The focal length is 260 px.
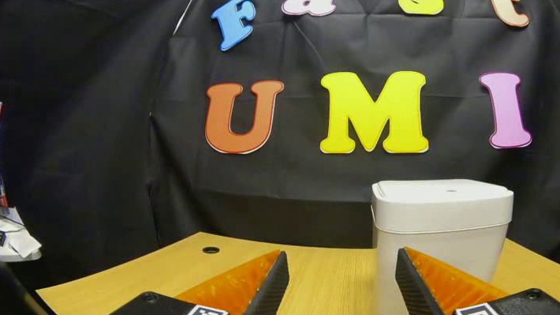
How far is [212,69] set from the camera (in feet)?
2.80

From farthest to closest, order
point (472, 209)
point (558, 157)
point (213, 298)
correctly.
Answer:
point (558, 157) > point (472, 209) > point (213, 298)

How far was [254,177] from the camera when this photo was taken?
776mm

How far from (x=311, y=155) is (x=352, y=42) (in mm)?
443

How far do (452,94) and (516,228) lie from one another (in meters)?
0.55

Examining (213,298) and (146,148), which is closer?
(213,298)

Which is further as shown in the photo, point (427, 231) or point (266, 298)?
point (427, 231)

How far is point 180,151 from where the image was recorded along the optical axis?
32.38 inches

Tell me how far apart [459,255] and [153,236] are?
0.92 meters

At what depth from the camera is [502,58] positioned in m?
0.51

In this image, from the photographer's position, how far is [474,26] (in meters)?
0.56

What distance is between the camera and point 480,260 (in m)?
0.20

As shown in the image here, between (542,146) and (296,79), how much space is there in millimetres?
857

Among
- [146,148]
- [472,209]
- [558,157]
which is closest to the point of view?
[472,209]

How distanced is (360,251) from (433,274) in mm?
590

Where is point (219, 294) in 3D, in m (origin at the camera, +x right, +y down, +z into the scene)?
(-0.032, 0.069, 0.097)

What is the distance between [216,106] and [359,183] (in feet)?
1.78

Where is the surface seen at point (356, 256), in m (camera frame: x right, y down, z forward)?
(0.187, 0.299, 0.597)

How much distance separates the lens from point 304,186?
0.73m

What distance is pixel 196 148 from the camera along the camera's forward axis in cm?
82.1

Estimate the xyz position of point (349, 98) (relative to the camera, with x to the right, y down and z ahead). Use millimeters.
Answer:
(203, -201, 712)

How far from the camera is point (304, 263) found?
57.8cm

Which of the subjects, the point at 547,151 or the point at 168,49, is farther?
the point at 168,49
